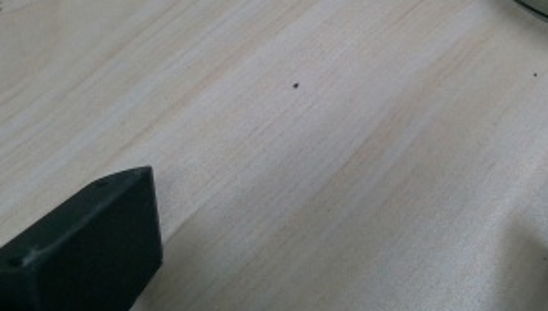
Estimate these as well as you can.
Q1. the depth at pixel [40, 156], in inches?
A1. Maybe 4.7 inches.

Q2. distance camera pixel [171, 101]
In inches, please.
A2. Its depth is about 4.8 inches.

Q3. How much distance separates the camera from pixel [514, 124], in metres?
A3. Somewhere near 0.107 metres.

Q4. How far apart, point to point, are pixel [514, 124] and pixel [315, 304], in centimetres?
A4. 7.3 centimetres or so.

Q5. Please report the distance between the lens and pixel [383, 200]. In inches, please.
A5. Roughly 4.0 inches from the viewpoint.

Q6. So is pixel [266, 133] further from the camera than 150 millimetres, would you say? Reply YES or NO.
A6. NO

